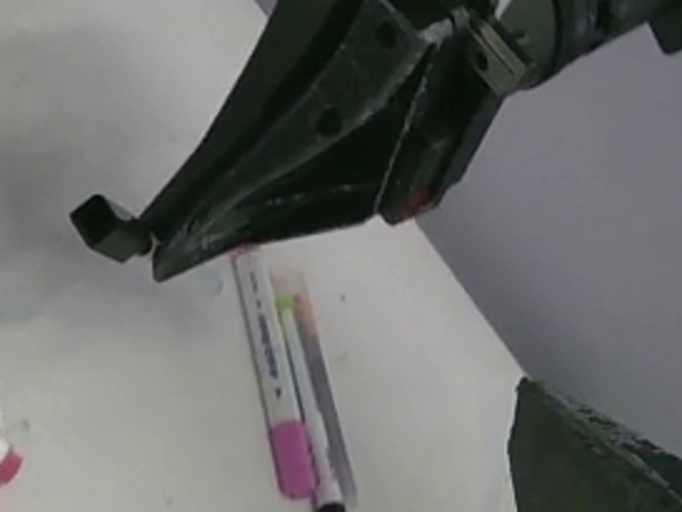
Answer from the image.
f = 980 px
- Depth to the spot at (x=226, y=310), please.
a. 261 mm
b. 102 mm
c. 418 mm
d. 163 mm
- c
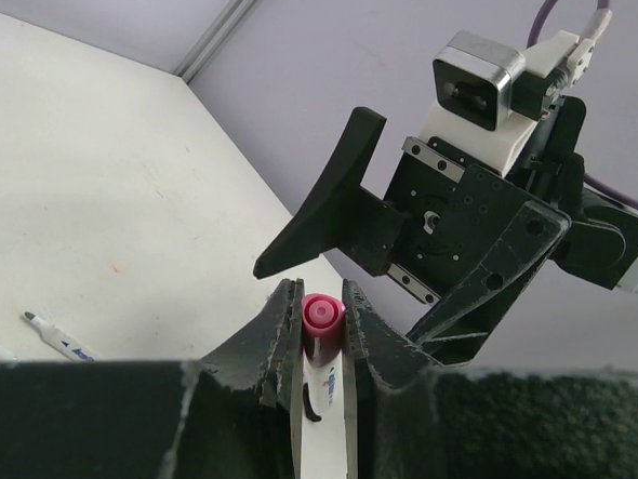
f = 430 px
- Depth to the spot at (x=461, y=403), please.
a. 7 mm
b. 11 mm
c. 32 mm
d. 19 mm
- c
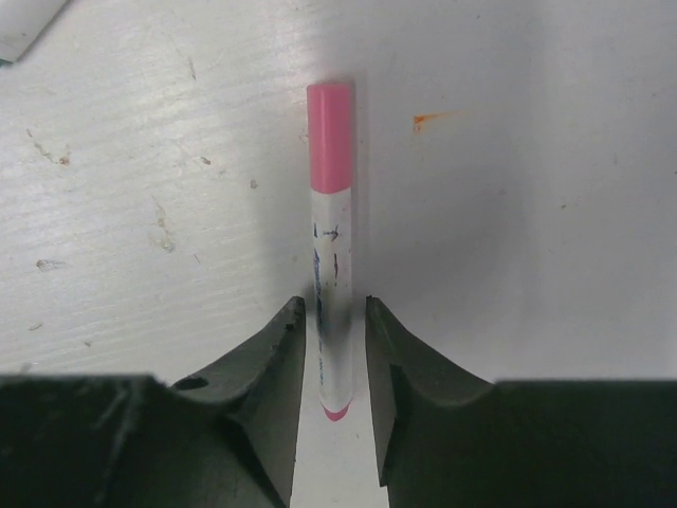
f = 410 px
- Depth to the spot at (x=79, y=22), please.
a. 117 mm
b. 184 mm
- a
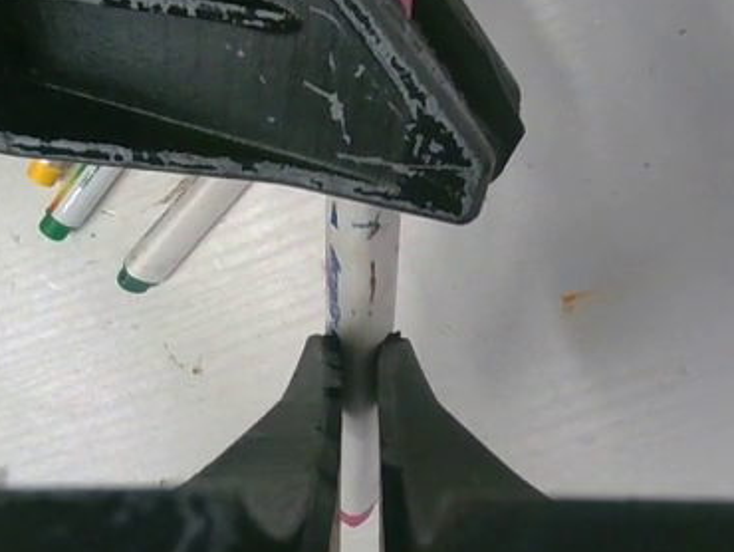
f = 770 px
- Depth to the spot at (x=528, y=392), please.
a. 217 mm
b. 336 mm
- a
